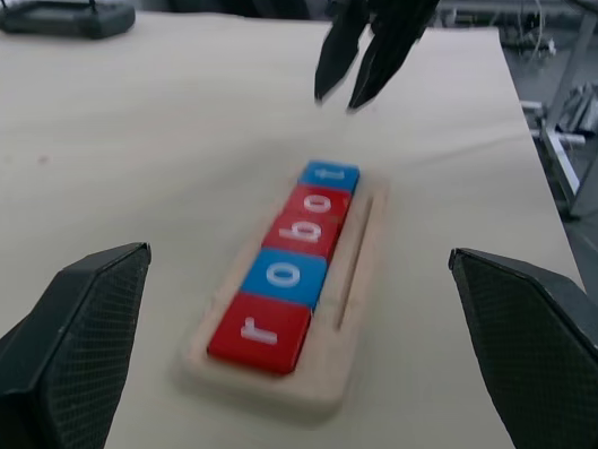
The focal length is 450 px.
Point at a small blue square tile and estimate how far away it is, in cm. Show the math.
Location: (286, 276)
Opposite edges: (251, 267), (323, 284)
Span in the image = √((323 − 251)² + (284 − 267)²) = 74 px
Actual span ≈ 2.9 cm
Depth = focal length × actual span / span in the image = 450 × 2.9 / 74 = 17.6 cm
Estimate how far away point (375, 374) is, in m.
0.15
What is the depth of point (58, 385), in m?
0.06
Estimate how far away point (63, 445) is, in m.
0.06
